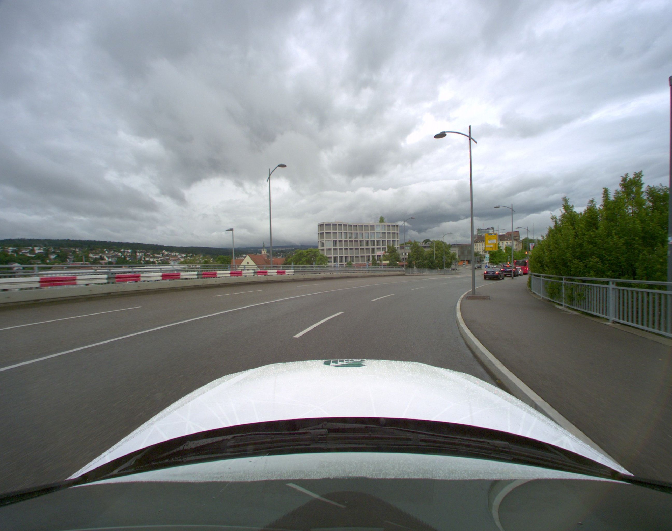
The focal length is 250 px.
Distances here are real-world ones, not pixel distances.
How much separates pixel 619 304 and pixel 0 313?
15721 mm

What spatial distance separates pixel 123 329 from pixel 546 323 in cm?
958

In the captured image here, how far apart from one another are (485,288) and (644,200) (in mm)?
9594

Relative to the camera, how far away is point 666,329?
425 centimetres

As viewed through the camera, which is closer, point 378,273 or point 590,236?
point 590,236

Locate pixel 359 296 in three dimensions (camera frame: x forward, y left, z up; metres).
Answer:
(11.79, -0.88, -1.51)

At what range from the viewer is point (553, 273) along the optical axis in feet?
29.4

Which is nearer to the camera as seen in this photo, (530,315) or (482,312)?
(530,315)

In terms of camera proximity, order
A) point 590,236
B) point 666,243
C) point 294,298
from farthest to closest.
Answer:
1. point 294,298
2. point 590,236
3. point 666,243

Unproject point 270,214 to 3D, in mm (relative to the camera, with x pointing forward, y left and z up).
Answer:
(19570, 5483, 3785)

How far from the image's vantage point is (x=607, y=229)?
7.24 metres

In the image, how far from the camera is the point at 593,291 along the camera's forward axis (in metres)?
6.26

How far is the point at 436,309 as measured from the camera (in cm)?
911

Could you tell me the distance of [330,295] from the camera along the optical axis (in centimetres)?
1176

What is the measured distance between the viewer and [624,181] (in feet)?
24.5

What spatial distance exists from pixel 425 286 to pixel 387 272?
1575cm

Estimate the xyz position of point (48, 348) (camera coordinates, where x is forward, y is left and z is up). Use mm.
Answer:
(4380, 5091, -1457)

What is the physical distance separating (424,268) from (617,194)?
44.6 m

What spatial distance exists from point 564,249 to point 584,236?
576 millimetres

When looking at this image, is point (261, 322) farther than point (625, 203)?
No

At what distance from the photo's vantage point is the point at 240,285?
16.3m

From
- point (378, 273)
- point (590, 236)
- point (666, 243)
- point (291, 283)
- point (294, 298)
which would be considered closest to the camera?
point (666, 243)

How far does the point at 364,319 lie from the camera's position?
700 centimetres
